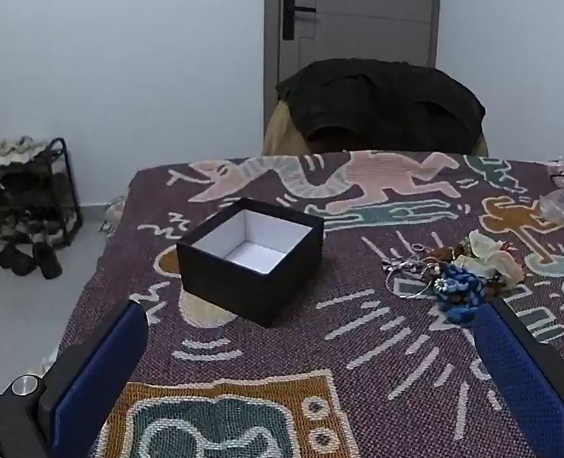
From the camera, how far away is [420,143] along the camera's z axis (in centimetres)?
80.4

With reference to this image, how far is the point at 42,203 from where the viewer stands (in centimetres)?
164.8

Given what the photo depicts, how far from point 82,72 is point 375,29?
145.2 centimetres

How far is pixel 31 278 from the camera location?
153.1 centimetres

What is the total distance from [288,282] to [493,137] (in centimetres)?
143.7

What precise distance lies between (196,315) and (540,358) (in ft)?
1.071

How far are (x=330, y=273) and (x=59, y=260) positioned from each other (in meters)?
1.680

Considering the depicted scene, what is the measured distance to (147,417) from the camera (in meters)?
0.256

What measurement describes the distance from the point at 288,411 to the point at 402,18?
1928mm

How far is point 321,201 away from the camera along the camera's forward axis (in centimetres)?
57.6

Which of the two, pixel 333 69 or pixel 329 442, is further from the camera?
pixel 333 69

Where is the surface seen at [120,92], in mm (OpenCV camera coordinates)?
(-785, -632, 1680)

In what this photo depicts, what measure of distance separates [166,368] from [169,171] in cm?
39.0

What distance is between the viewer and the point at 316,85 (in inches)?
32.75

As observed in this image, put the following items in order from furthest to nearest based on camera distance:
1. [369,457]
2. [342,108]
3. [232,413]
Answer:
[342,108] → [232,413] → [369,457]

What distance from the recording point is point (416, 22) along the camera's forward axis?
1.694 metres

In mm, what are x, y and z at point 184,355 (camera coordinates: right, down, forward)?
(-85, 110, 320)

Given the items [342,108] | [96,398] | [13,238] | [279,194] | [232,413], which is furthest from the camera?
[13,238]

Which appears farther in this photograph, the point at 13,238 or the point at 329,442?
the point at 13,238

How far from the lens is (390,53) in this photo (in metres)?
1.764

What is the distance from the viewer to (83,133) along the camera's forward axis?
1746 millimetres

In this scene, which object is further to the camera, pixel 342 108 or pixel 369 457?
pixel 342 108

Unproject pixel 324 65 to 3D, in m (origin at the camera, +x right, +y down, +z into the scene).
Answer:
(0.098, -0.388, 0.870)
